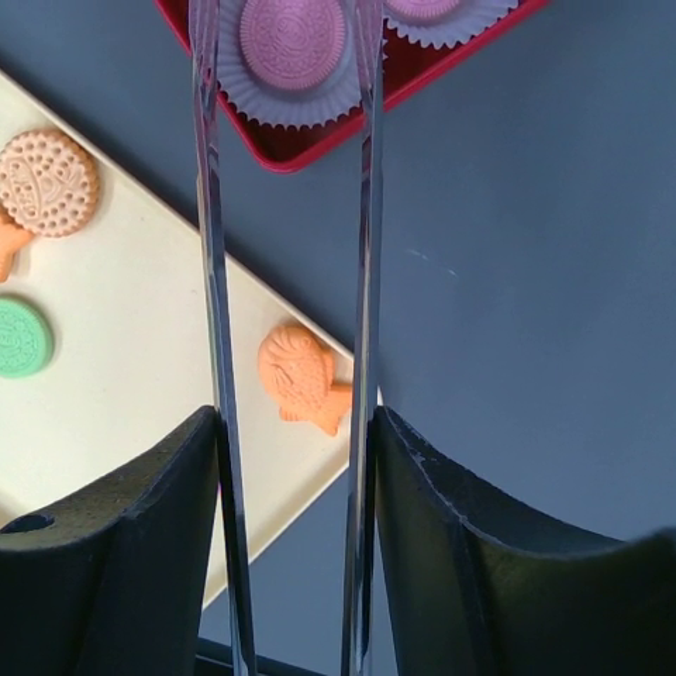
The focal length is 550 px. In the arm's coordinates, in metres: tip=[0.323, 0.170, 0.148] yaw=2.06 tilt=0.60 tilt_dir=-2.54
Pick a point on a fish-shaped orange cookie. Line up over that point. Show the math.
Fish-shaped orange cookie: pixel (296, 365)
Spot straight below the gripper: (319, 310)
Gap right in the image ~ -0.009 m
Gap up in the image ~ -0.023 m
Image right, in the arm's axes = (cos(yaw), sin(yaw)) = (cos(2.06), sin(2.06)) = (-0.470, 0.883)
Image up, in the arm's axes = (-sin(yaw), cos(yaw)) = (-0.883, -0.470)
Move = gap right * image right + gap up * image up = -0.009 * (-0.470, 0.883) + (-0.023) * (-0.883, -0.470) = (0.025, 0.003) m
Target = tip + move = (0.323, 0.170) + (0.025, 0.003) = (0.348, 0.173) m
Distance to move = sqrt(0.025**2 + 0.003**2) = 0.025 m
Lined up already (within 0.02 m)? 0.025 >= 0.02, so no
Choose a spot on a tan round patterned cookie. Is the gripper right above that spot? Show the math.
Tan round patterned cookie: pixel (48, 182)
Spot straight below the gripper: (319, 310)
Gap right in the image ~ -0.126 m
Gap up in the image ~ 0.060 m
Image right, in the arm's axes = (cos(yaw), sin(yaw)) = (cos(2.06), sin(2.06)) = (-0.470, 0.883)
Image up, in the arm's axes = (-sin(yaw), cos(yaw)) = (-0.883, -0.470)
Move = gap right * image right + gap up * image up = -0.126 * (-0.470, 0.883) + 0.060 * (-0.883, -0.470) = (0.006, -0.139) m
Target = tip + move = (0.323, 0.170) + (0.006, -0.139) = (0.329, 0.031) m
Distance to move = sqrt(0.006**2 + (-0.139)**2) = 0.139 m
Lined up (within 0.02 m)? 0.139 >= 0.02, so no
